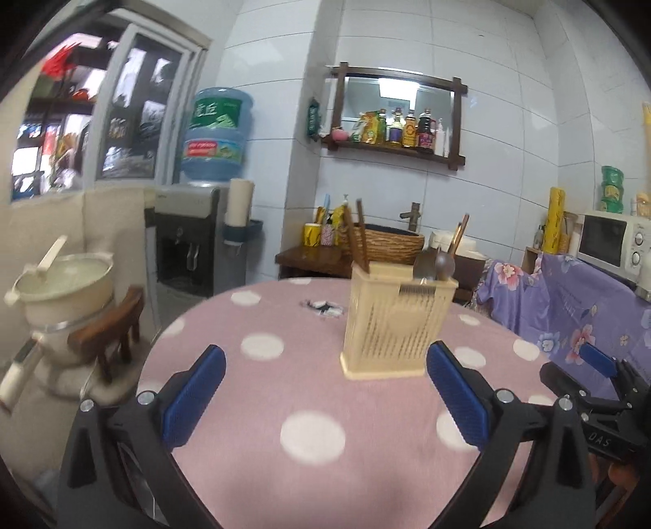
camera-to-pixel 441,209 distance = 1223 mm
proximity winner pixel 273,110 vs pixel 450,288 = pixel 450,288
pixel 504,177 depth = 1071 mm
